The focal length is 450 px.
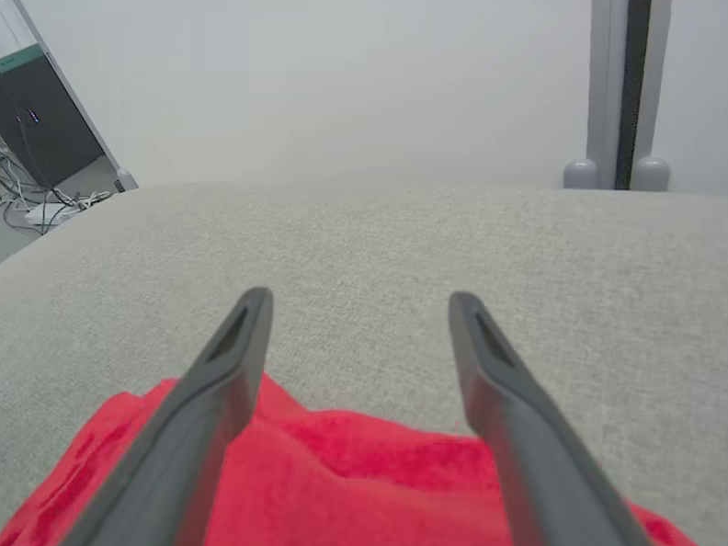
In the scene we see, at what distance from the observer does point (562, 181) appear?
58.6cm

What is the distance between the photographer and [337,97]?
26.07 inches

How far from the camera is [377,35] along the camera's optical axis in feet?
1.897

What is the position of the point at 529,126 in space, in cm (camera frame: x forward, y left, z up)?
(56.2, -20.7, 18.4)

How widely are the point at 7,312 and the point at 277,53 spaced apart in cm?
49.4

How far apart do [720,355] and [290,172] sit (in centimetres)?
71.8

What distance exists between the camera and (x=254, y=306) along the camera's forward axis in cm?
9.8

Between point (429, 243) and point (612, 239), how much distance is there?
105mm

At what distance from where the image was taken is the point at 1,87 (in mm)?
1440

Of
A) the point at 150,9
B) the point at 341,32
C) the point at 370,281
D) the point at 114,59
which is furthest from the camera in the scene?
the point at 114,59

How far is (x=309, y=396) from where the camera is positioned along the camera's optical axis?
0.681ft

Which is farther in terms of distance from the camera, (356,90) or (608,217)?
(356,90)

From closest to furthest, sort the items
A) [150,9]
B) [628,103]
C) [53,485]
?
[53,485]
[628,103]
[150,9]

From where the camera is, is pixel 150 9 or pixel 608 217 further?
pixel 150 9

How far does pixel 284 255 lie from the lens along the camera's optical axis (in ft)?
1.040

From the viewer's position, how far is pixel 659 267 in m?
0.226

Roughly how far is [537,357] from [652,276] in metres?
0.081

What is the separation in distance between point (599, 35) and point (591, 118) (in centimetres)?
8.9

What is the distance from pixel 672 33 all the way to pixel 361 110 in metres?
0.380

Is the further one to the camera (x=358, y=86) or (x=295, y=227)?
(x=358, y=86)

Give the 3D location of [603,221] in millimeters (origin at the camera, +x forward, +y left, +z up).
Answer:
(276, -148, 32)

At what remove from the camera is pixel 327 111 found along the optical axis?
0.688 meters

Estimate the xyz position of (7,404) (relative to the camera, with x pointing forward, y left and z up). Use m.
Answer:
(0.258, 0.209, -0.077)
